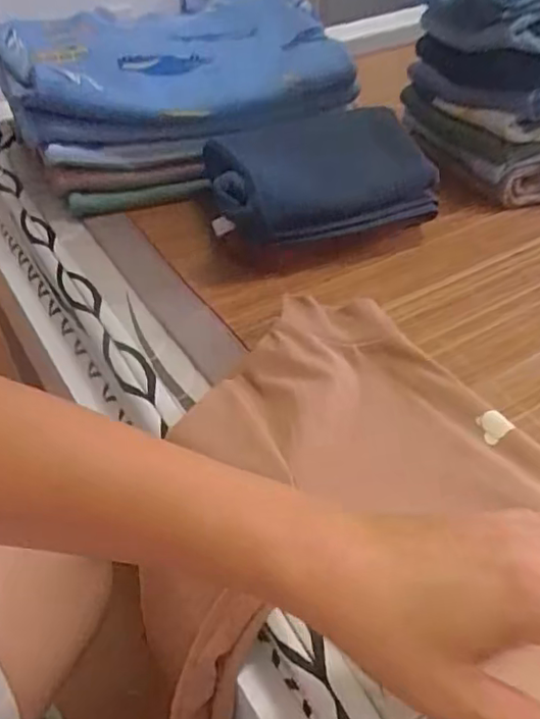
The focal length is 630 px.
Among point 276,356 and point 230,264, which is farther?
point 230,264

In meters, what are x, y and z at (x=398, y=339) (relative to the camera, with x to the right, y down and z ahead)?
(0.100, -0.015, 0.501)

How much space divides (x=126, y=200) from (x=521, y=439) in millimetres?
450

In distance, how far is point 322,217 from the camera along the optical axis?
0.602 m

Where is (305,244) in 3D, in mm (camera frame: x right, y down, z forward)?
(34, -109, 617)

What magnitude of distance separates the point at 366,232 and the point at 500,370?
193 millimetres

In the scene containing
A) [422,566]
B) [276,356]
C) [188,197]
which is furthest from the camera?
[188,197]

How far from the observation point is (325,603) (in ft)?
0.738

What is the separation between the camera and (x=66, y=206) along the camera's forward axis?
0.653 meters

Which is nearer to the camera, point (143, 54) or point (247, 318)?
point (247, 318)

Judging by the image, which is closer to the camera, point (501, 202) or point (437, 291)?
point (437, 291)

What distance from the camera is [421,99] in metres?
0.740

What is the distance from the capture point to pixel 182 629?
42.0 centimetres

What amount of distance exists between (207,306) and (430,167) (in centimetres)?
23.8

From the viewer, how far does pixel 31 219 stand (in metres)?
0.656

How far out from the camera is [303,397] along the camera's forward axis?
46.6 cm

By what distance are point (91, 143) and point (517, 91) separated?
418mm

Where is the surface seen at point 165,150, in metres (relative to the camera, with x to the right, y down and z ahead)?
(-0.107, -0.214, 0.661)

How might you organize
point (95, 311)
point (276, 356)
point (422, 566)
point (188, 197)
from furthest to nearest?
1. point (188, 197)
2. point (95, 311)
3. point (276, 356)
4. point (422, 566)

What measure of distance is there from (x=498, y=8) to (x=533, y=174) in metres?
0.173

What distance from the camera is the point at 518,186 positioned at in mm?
699

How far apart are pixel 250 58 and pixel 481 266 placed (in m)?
0.332

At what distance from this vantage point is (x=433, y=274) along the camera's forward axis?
0.618m
